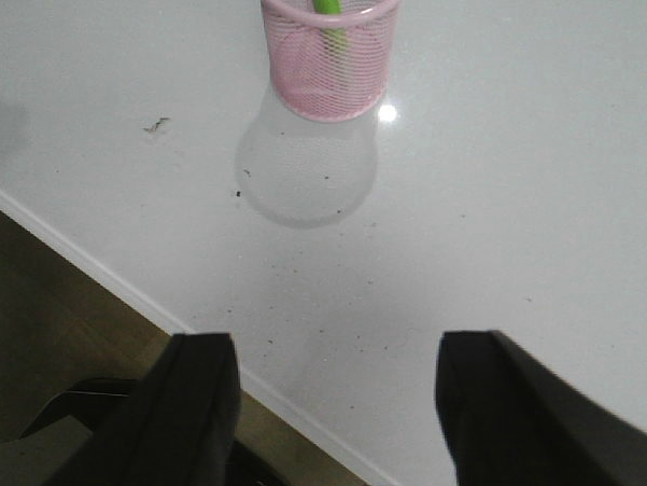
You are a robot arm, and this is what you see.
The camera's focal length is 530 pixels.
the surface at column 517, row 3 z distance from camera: 15.2 inches
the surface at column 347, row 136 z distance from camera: 13.9 inches
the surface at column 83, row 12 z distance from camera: 15.2 inches
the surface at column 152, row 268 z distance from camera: 12.7 inches
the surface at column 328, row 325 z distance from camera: 12.3 inches
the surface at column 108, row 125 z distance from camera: 14.0 inches
